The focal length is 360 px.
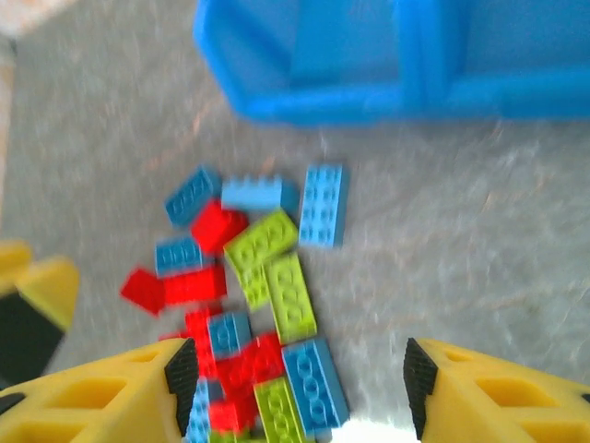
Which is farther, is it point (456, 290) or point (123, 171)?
point (123, 171)

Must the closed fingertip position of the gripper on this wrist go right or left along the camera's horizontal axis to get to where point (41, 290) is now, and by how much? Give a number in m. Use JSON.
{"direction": "left", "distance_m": 0.129}

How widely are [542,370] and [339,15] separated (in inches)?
12.43

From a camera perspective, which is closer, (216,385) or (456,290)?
(456,290)

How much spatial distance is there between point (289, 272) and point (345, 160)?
10.6 centimetres

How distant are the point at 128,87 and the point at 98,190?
0.464ft

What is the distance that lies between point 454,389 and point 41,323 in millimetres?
194

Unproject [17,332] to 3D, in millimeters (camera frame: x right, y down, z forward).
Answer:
(-134, 54, 170)

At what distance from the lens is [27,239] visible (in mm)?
553

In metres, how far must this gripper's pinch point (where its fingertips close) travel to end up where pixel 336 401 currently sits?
0.20

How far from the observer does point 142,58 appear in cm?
46.0

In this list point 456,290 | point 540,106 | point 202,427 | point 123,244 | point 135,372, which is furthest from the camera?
point 123,244

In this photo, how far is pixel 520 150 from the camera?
0.796ft

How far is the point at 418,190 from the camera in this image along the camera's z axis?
273mm

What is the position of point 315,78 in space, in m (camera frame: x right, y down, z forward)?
(0.015, -0.126, 0.326)

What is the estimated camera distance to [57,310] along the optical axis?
184 mm

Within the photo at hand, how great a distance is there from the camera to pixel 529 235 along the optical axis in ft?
0.77

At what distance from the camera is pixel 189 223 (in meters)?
0.37

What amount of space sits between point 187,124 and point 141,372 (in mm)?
373

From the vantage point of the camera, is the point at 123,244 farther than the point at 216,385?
Yes

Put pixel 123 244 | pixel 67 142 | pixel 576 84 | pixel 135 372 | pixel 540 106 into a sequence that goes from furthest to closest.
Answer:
pixel 67 142 → pixel 123 244 → pixel 540 106 → pixel 576 84 → pixel 135 372

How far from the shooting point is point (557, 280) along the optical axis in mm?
225

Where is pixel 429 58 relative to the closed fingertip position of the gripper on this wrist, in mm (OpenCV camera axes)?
(76, -129, 117)

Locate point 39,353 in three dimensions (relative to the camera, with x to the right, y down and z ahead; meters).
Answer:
(-0.130, 0.067, 0.178)

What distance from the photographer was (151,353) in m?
0.08

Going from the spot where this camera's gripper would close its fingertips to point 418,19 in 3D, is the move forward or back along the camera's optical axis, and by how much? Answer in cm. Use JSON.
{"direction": "forward", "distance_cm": 10.1}

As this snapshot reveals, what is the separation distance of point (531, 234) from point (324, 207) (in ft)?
0.47
